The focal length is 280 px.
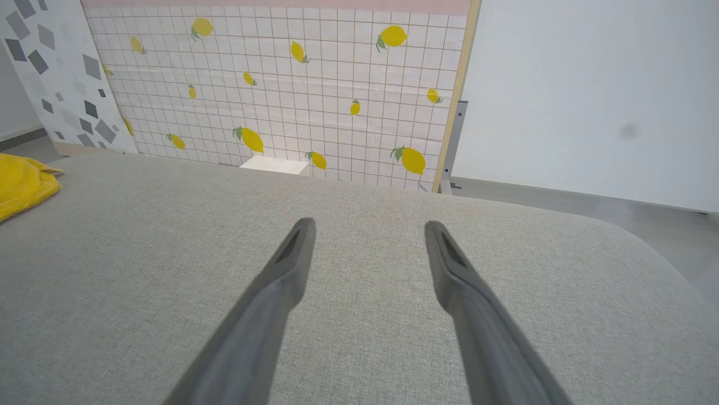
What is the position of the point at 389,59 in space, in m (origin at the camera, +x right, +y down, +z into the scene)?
(0.083, -0.397, 0.768)

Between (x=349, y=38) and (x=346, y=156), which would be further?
(x=346, y=156)

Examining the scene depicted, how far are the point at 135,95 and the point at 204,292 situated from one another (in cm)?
112.7

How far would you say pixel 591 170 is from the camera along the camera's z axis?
3.206 ft

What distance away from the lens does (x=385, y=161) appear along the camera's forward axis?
93.3 centimetres

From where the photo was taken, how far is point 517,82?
885 mm

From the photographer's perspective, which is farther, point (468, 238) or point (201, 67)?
point (201, 67)

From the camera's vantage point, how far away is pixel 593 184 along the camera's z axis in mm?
1001

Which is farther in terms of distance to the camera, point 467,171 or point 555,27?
point 467,171

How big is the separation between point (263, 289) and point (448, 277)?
5.3cm

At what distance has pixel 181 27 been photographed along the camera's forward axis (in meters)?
0.835

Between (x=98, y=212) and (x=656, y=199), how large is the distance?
1.576 meters

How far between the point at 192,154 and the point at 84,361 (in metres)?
1.049

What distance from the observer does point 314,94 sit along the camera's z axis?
0.864 m

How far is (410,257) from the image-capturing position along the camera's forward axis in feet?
0.996

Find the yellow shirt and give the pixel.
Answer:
(22, 183)

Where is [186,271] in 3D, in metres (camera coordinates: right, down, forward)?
(-0.172, 0.070, 0.270)

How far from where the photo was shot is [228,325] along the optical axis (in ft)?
0.205
